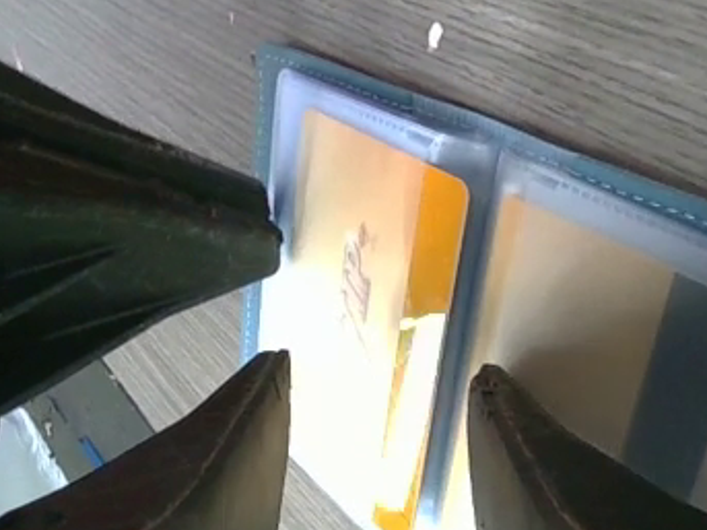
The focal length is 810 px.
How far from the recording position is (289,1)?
0.644 feet

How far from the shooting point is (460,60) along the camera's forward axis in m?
0.155

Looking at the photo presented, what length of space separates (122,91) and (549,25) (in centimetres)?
18.8

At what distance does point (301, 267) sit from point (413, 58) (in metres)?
0.054

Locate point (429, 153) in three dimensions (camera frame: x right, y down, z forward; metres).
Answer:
(0.014, -0.020, 0.147)

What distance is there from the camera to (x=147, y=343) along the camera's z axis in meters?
0.312

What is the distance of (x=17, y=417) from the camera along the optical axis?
1.617 ft

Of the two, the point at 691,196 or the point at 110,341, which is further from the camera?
the point at 110,341

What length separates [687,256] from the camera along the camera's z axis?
0.376ft

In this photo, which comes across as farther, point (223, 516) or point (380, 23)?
point (380, 23)

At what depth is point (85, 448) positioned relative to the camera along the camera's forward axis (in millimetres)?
397

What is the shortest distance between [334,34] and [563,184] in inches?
3.04

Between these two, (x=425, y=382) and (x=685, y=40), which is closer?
(x=685, y=40)

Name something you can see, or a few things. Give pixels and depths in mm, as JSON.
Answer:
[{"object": "centre-frame credit card", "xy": [372, 246], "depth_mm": 164}]

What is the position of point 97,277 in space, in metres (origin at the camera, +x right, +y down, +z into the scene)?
(-0.052, 0.003, 0.166)

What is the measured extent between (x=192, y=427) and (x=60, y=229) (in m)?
0.064

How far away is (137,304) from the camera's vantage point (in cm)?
17.7

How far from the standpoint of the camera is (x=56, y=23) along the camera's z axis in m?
0.324
